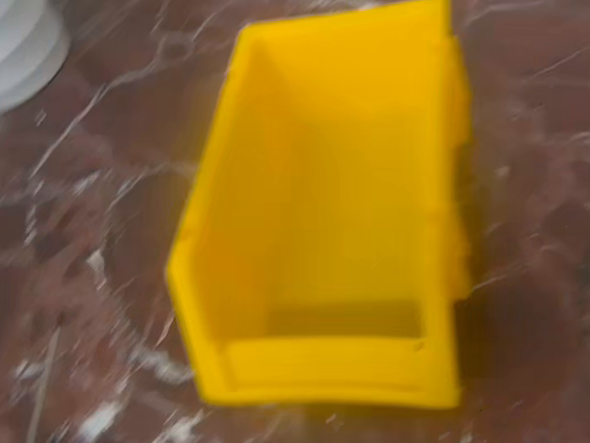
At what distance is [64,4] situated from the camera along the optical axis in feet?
1.881

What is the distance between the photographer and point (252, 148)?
12.36 inches

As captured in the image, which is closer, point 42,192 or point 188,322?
point 188,322

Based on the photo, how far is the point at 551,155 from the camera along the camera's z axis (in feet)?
0.975

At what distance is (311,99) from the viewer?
35.9 cm

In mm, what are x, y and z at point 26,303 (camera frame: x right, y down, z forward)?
(-161, 44, 407)

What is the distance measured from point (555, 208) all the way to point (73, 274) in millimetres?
300

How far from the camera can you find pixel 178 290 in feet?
0.902

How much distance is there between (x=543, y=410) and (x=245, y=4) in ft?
1.192

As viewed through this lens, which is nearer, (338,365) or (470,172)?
(338,365)

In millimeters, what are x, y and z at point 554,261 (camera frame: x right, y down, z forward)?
(132, 19, 272)

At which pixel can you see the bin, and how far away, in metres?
[335, 178], 0.348 metres

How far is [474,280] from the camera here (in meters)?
0.286

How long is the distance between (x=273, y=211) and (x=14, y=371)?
0.177m

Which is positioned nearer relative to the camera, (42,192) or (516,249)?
(516,249)

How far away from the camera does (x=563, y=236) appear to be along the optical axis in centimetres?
27.5

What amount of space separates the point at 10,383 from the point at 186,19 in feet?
0.899

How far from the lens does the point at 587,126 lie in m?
0.295
